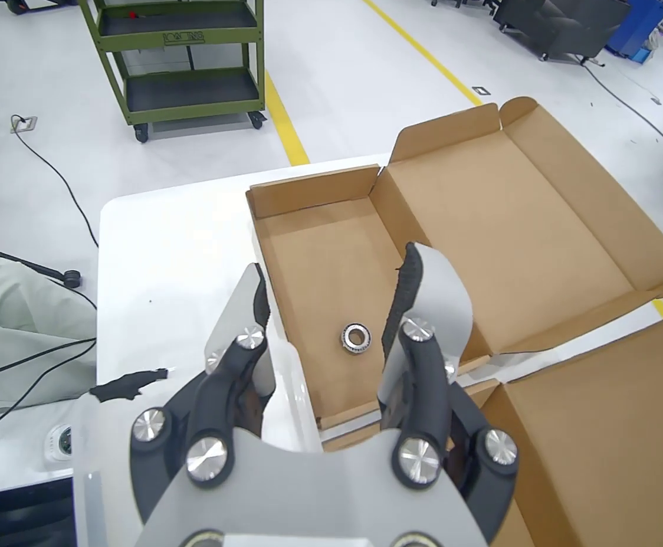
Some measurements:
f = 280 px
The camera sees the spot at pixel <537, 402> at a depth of 28.2 centimeters.
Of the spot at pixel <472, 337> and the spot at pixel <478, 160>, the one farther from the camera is the spot at pixel <478, 160>.
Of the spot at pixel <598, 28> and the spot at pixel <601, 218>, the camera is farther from the spot at pixel <598, 28>.
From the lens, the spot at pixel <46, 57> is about 152.6 centimeters away.
